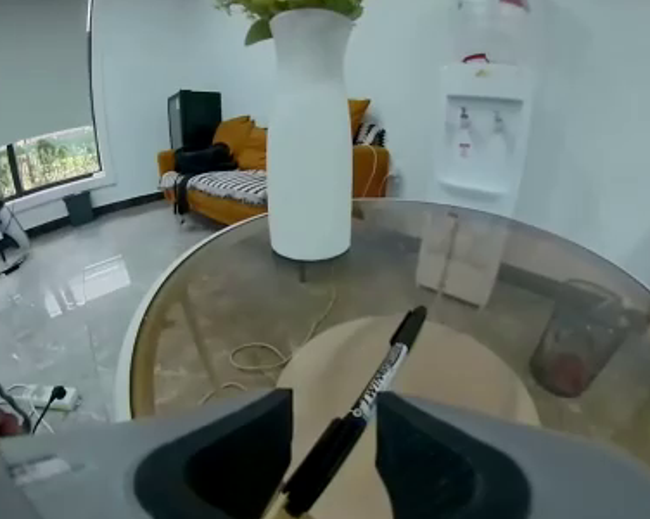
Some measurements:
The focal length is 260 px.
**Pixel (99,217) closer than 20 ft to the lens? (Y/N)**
Y

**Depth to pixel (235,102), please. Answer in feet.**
roughly 6.8 ft

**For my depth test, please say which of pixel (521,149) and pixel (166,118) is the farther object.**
pixel (166,118)

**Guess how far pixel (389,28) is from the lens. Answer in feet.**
roughly 3.4 ft

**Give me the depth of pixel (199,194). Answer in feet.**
roughly 4.7 ft

